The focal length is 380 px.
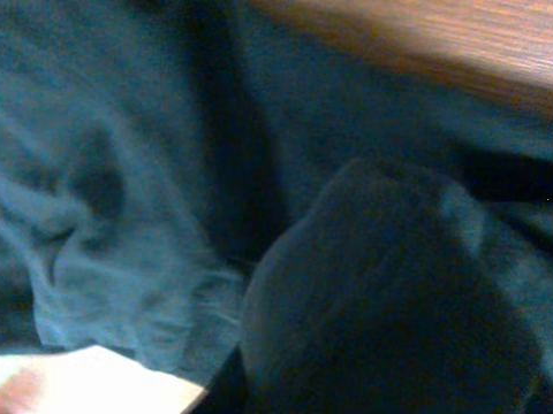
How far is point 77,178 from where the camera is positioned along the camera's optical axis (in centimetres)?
14.8

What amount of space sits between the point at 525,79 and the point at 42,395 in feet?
1.251

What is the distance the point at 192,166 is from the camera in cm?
12.6

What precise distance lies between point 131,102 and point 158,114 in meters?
0.011

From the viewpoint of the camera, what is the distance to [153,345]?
183 millimetres

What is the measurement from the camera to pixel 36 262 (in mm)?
174

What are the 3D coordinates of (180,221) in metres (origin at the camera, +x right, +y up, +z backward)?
(-0.034, -0.005, -0.135)

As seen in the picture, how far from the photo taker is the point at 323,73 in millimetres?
111

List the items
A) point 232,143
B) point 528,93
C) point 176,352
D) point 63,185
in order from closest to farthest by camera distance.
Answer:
point 528,93
point 232,143
point 63,185
point 176,352

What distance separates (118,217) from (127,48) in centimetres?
6.1

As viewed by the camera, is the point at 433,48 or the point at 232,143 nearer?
the point at 433,48

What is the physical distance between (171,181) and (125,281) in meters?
0.054

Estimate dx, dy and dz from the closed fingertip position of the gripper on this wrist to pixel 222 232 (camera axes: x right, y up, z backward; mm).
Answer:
(-21, 25, -41)

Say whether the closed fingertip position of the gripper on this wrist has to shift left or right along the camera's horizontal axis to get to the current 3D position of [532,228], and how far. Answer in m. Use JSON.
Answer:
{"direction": "right", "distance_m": 0.073}

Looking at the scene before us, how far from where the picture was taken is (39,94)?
0.473 feet

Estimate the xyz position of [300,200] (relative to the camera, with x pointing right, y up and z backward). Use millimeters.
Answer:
(8, 2, -130)

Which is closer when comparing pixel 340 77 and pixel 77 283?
pixel 340 77

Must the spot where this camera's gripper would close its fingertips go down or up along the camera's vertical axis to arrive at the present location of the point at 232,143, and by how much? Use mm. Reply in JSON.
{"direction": "up", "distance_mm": 56}

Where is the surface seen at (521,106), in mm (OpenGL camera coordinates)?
(68, 28, -101)

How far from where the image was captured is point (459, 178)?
0.113 metres

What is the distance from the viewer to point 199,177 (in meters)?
0.128

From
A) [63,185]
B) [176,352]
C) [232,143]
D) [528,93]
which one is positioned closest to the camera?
[528,93]

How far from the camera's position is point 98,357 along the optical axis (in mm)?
245

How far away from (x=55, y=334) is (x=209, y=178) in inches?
5.31

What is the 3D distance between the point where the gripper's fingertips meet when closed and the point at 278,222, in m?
0.050

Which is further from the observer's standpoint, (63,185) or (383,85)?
(63,185)
